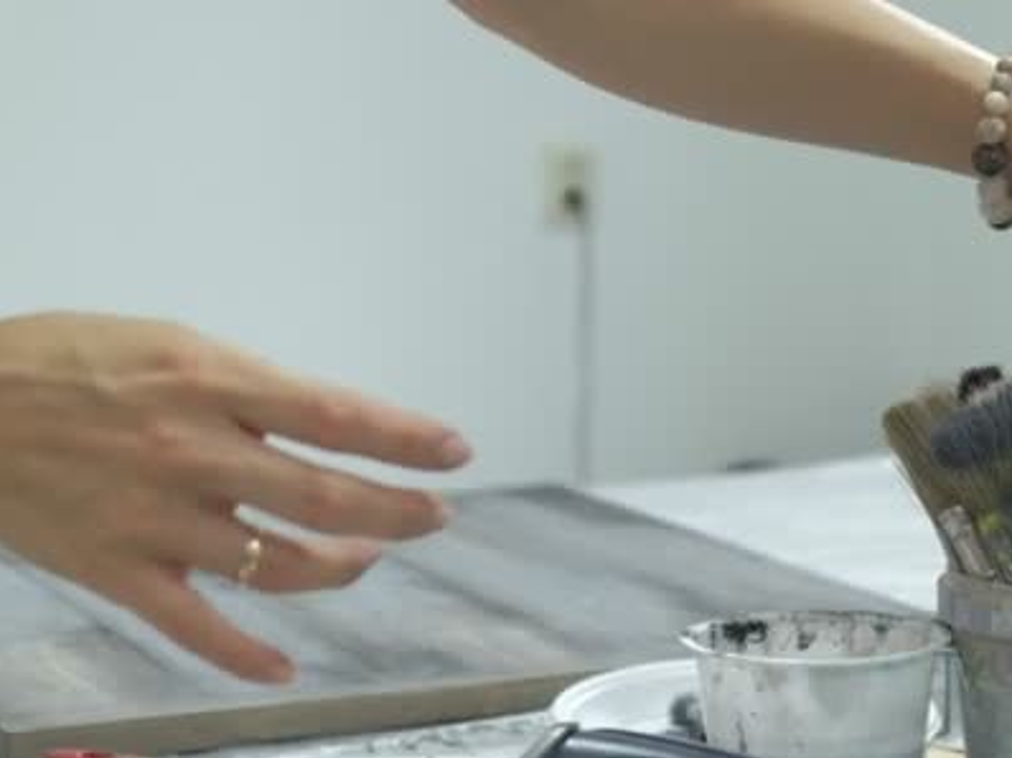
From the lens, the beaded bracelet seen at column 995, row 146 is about 1.57 m away.
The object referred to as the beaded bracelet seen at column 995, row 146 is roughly 0.07 m long.
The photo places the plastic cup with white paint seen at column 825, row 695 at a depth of 1.37 m.
